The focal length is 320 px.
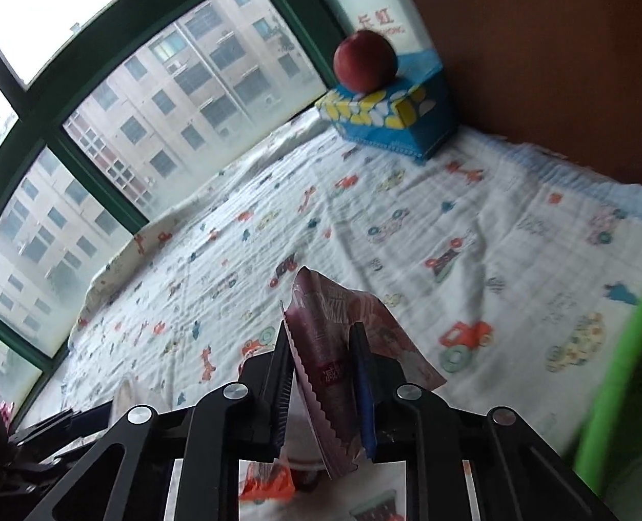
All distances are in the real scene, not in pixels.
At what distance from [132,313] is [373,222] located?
0.514 m

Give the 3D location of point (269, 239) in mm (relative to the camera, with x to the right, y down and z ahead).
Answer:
(-71, -29, 439)

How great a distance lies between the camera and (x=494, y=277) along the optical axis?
216mm

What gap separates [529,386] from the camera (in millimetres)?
152

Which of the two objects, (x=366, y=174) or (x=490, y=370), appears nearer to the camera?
(x=490, y=370)

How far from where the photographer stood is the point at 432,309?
0.235 m

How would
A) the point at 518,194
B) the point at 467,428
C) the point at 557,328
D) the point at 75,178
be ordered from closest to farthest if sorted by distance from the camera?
the point at 467,428, the point at 557,328, the point at 518,194, the point at 75,178

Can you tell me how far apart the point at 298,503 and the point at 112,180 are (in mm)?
736

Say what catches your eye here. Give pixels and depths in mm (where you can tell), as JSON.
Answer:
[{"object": "red apple", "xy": [363, 60], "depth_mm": 334}, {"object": "blue tissue box", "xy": [396, 123], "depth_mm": 331}, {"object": "pink snack wrapper", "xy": [332, 331]}]

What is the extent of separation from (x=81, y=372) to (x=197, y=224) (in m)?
0.460

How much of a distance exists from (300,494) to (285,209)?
1.261ft

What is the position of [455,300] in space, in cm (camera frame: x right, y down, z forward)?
(10.3, 3.1, 22.5)

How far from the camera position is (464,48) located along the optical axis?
0.800 feet

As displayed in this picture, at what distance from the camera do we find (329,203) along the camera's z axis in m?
0.414

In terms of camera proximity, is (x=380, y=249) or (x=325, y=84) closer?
(x=380, y=249)

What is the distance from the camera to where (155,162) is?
2.106 ft

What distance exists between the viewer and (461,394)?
0.580ft

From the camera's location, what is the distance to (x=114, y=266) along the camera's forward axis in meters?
0.653
